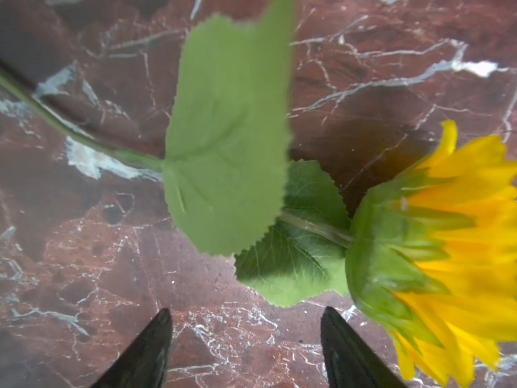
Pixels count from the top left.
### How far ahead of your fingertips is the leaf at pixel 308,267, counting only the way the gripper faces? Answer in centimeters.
2.6 centimeters

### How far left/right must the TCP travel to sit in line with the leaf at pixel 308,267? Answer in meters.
Right 0.034 meters

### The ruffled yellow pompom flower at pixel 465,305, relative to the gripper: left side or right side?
Right

